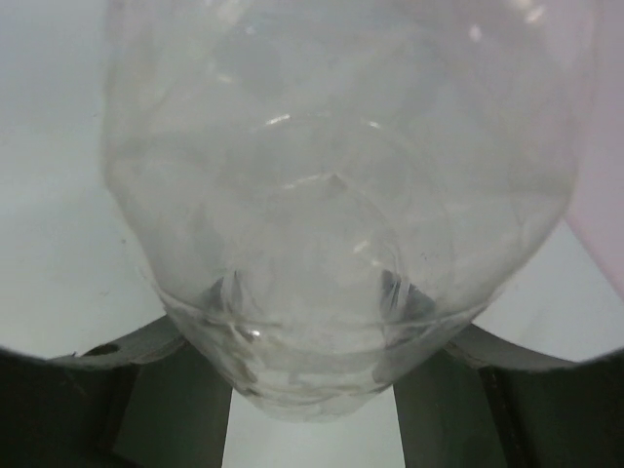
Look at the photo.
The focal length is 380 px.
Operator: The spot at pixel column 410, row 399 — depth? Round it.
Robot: 10 centimetres.
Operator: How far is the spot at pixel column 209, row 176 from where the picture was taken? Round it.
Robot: 32 centimetres.
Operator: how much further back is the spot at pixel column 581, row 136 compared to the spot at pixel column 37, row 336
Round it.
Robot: 25 centimetres.
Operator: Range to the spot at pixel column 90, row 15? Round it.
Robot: 33 centimetres.
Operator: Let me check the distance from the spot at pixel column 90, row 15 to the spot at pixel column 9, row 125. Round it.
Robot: 13 centimetres.
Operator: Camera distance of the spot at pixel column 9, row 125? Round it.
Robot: 27 centimetres.
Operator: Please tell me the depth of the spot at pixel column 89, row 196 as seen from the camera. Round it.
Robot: 28 centimetres.
